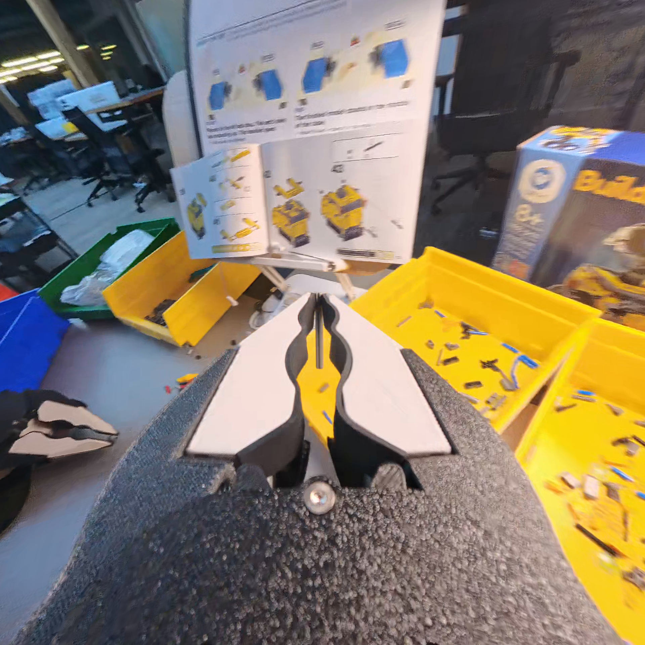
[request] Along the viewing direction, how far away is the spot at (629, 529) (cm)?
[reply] Estimated at 23.9 centimetres.
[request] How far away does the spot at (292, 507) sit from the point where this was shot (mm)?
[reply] Roughly 50 millimetres.
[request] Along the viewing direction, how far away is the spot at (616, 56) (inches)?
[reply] About 59.8 inches.
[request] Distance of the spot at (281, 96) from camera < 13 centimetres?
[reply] No
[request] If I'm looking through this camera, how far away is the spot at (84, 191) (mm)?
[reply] The depth is 4406 millimetres.
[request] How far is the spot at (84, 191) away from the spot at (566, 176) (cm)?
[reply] About 616.6 centimetres.
